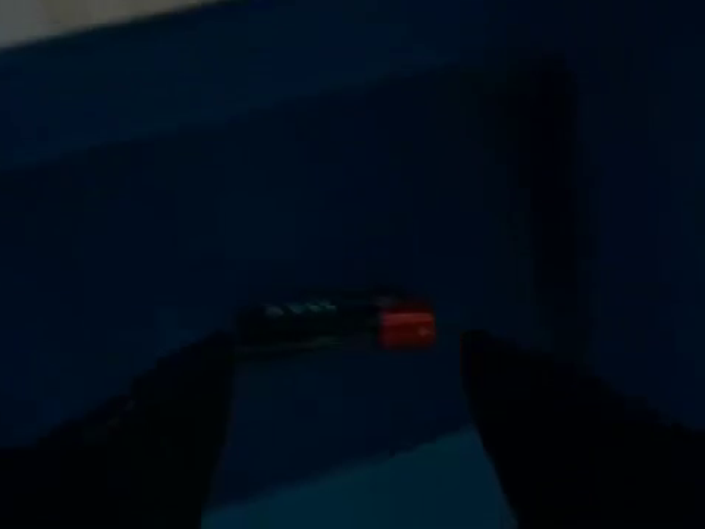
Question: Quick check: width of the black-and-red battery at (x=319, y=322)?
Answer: 14 millimeters

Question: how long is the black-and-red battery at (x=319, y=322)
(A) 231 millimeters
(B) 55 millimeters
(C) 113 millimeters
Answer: B

